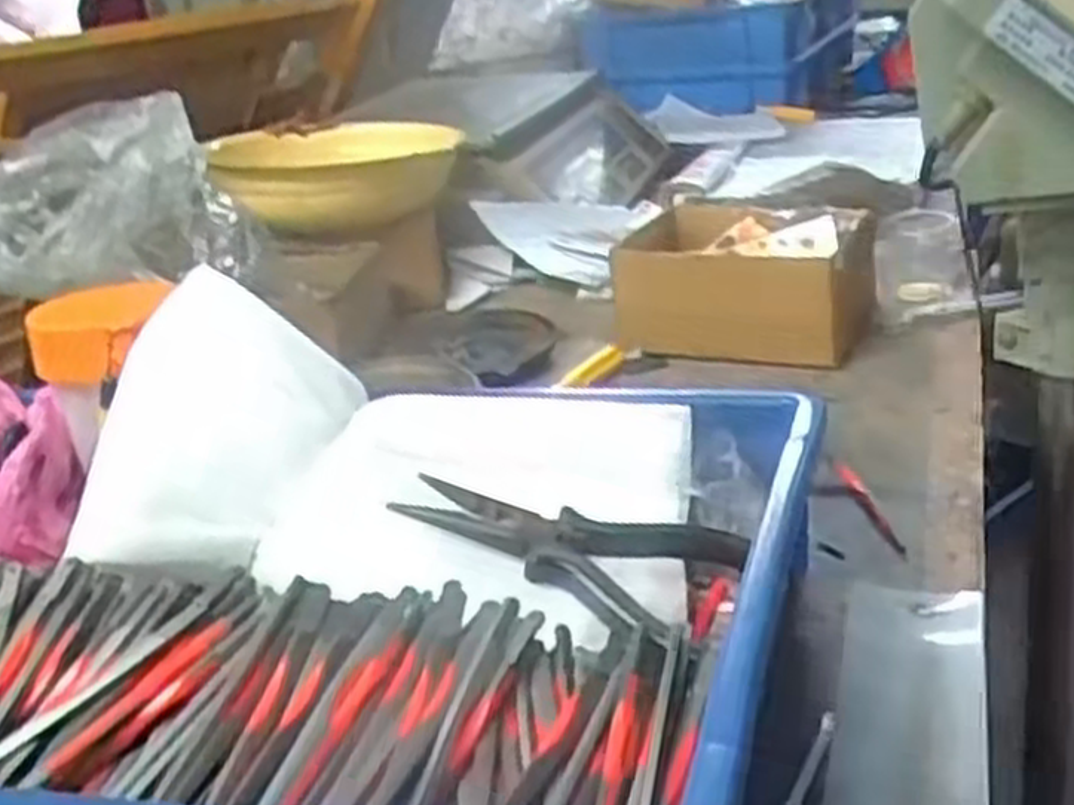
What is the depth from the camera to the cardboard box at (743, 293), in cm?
76.0
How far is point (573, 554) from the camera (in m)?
0.47
